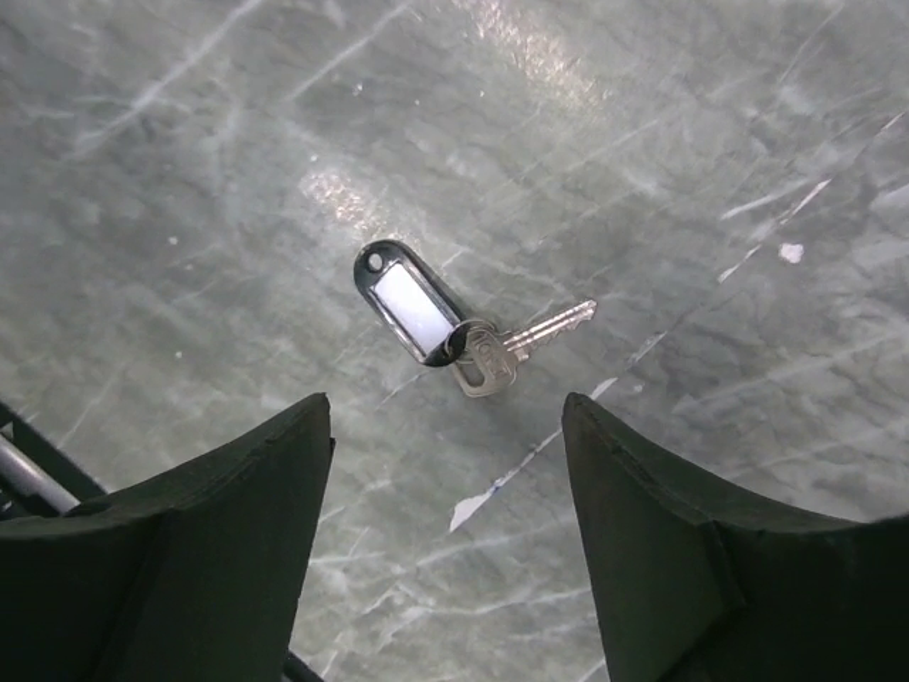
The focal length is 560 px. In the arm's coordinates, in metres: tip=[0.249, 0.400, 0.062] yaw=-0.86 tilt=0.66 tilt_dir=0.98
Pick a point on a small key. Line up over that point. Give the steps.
Small key: at (493, 354)
Spot straight below the gripper: (478, 360)
Offset right in the picture ≈ 0.005 m
Offset up in the picture ≈ 0.002 m
Picture right, in the arm's axes = (cos(yaw), sin(yaw)) = (cos(-0.86), sin(-0.86)) = (0.652, -0.758)
Picture up, in the arm's axes = (-sin(yaw), cos(yaw)) = (0.758, 0.652)
Move = offset right × picture right + offset up × picture up = 0.005 × (0.652, -0.758) + 0.002 × (0.758, 0.652) = (0.005, -0.002) m
New position = tip + move = (0.249, 0.400) + (0.005, -0.002) = (0.254, 0.398) m
Length of the move = √(0.005² + (-0.002)²) = 0.005 m
Lined up to begin with (within 0.02 m)? 0.005 < 0.02, so yes
